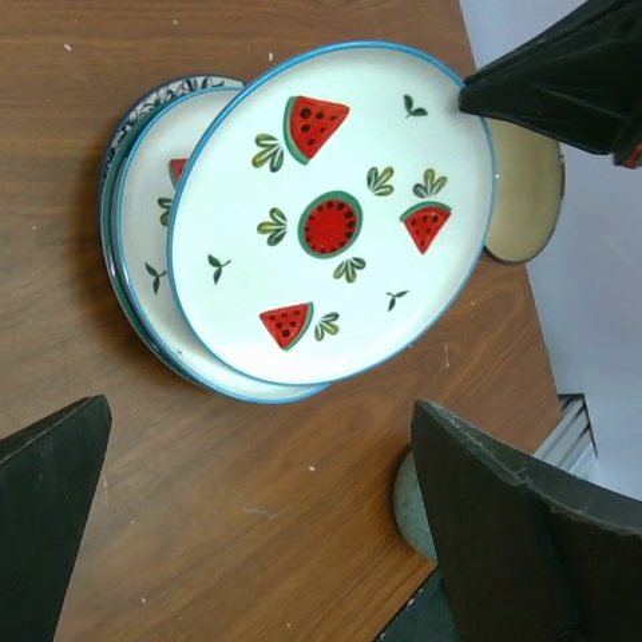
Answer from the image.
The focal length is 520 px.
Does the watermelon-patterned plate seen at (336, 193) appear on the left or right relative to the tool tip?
Right.

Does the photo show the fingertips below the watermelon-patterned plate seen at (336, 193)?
Yes.

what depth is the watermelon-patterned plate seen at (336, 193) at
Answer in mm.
Around 296 mm.

